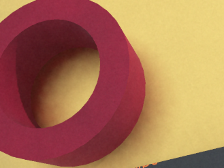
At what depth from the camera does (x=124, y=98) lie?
208 mm

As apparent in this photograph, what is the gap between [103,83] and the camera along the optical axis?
0.21m

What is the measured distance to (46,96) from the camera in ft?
0.91

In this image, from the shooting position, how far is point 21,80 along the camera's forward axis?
0.878ft

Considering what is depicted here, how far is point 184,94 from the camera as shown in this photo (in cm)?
24.3

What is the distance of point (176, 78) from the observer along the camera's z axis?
24.8cm

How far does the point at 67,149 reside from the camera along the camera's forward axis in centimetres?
20.5
